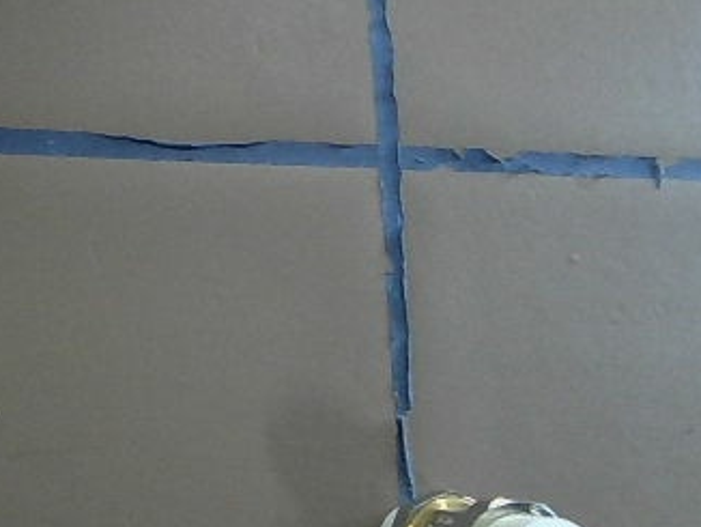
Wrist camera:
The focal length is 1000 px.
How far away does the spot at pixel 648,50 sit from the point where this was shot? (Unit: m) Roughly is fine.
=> 0.47 meters.
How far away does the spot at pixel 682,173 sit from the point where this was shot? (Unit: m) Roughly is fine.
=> 0.46 meters.
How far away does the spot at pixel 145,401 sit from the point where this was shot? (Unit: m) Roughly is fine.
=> 0.36 meters.
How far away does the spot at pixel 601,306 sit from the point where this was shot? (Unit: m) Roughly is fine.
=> 0.44 meters.
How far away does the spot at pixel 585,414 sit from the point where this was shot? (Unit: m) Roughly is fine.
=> 0.42 meters.
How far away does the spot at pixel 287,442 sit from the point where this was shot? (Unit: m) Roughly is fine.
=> 0.38 meters.
